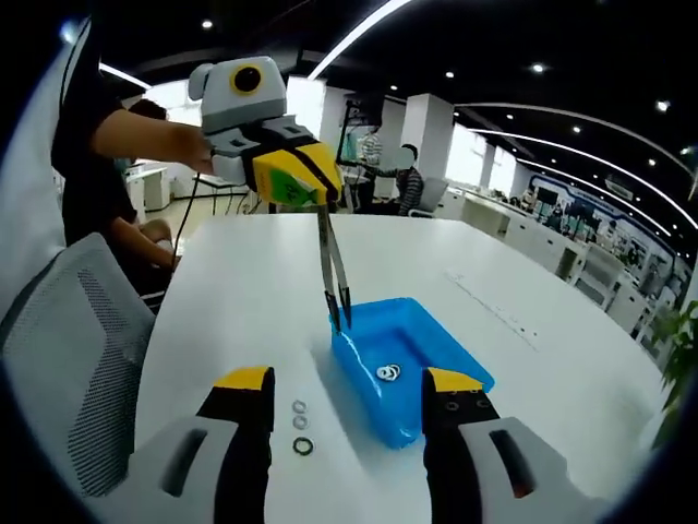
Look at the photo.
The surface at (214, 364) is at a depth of 21.2 centimeters.
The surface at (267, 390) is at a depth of 8.4 centimeters.
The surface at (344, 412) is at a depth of 19.6 centimeters.
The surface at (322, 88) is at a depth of 344.0 centimeters.
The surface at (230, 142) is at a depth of 13.4 centimeters.
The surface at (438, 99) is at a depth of 329.7 centimeters.
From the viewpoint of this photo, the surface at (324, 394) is 21.1 centimeters away.
